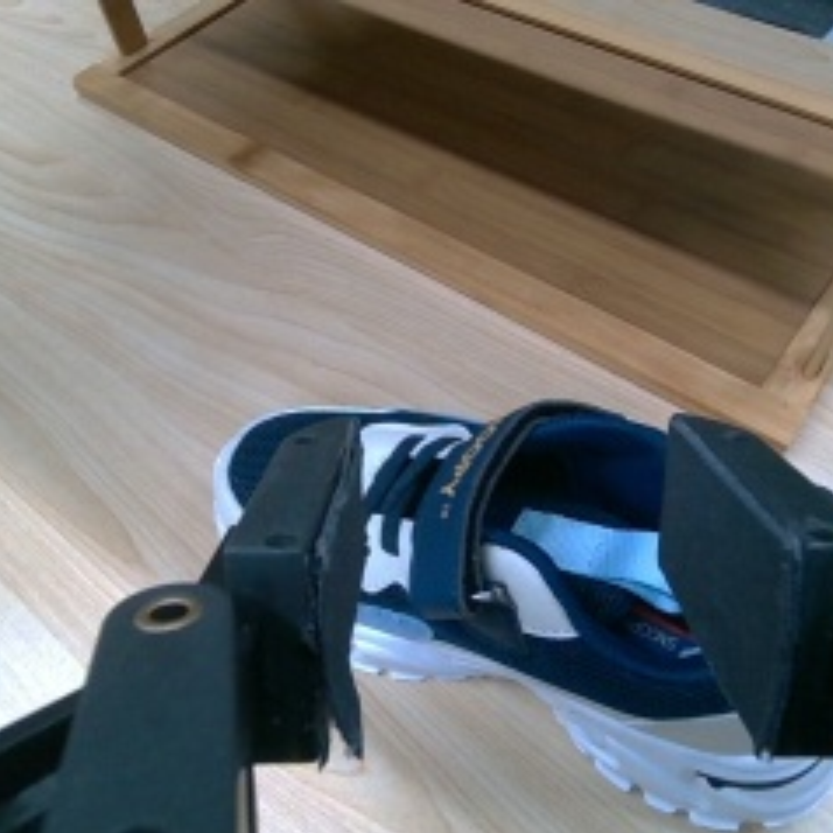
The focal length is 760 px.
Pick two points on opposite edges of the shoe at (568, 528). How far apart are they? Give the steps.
True span ~ 7.7 cm
Endpoints: (501, 672), (621, 419)
Span in pixels = sqrt((621 - 501)**2 + (672 - 419)**2) = 280 px
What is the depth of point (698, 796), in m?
0.22
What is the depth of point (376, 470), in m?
0.25
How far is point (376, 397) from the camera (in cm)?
33.4
